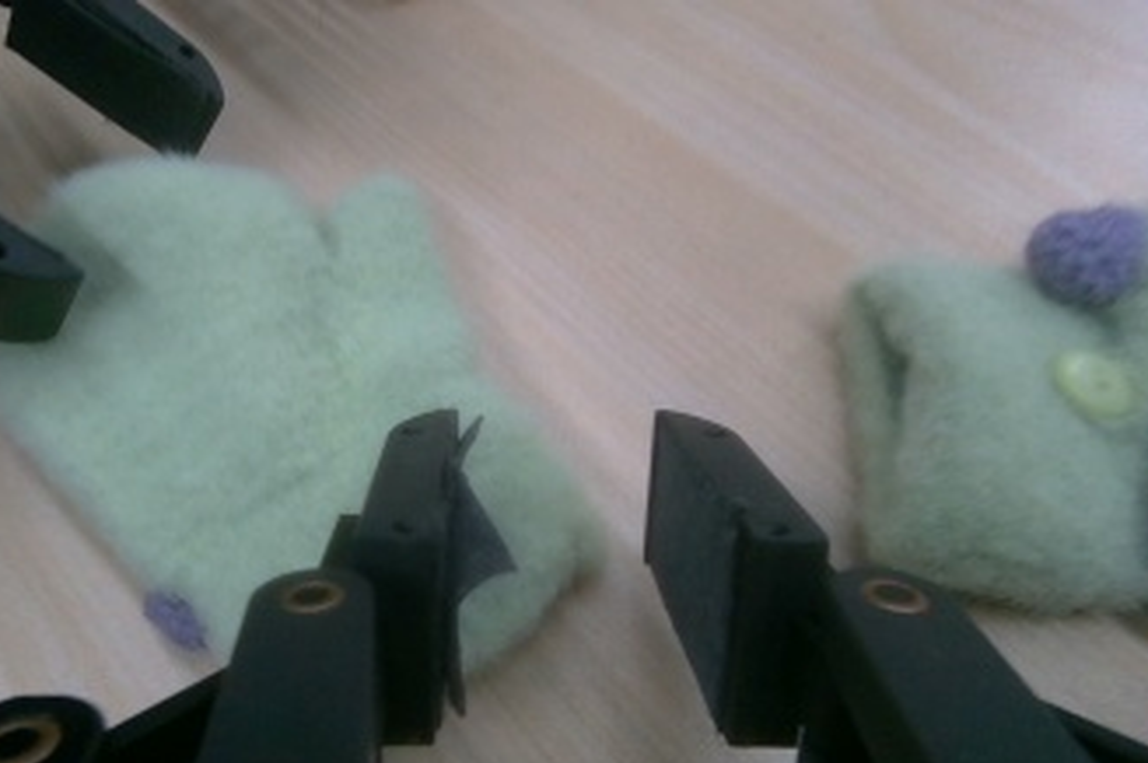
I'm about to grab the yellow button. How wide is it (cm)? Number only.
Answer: 1.1
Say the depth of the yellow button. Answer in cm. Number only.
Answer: 11.1
